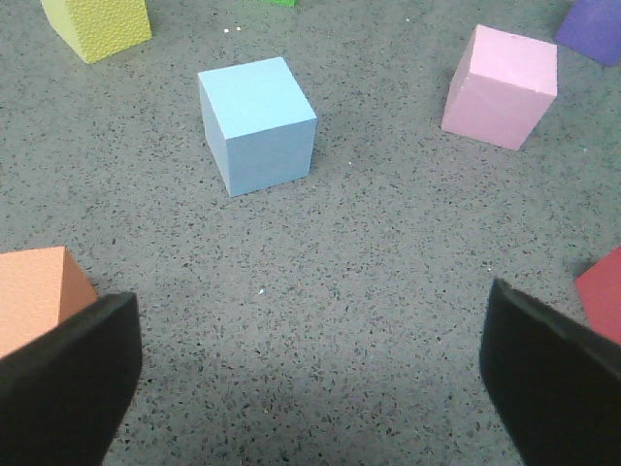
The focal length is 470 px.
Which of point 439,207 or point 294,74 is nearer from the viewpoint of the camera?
point 439,207

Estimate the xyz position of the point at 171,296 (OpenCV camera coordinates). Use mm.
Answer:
(-84, 51, 286)

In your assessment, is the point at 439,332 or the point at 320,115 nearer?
the point at 439,332

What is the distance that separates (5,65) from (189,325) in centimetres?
26.9

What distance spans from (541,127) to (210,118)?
27.3cm

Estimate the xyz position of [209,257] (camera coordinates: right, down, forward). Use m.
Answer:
(-0.065, 0.030, 0.303)

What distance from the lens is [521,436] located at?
8.5 centimetres

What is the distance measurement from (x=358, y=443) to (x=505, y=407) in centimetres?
18.4

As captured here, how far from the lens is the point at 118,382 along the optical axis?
8.9 centimetres

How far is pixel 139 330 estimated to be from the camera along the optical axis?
9.8 cm

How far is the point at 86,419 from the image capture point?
7.9 cm

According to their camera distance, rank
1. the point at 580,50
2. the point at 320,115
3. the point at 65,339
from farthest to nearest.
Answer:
1. the point at 580,50
2. the point at 320,115
3. the point at 65,339

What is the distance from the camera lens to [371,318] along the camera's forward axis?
0.954 feet

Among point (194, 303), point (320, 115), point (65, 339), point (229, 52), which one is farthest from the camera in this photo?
point (229, 52)

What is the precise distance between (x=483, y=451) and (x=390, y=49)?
331 mm

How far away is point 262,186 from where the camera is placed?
0.33 m

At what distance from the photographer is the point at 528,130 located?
36.1cm

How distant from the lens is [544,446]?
0.08m

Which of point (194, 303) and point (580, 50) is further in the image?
point (580, 50)

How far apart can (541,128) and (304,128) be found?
0.721ft

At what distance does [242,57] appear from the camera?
0.41m

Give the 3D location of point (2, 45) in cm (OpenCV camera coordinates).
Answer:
(-25.2, -13.6, 39.1)

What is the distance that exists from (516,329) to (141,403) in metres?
0.22
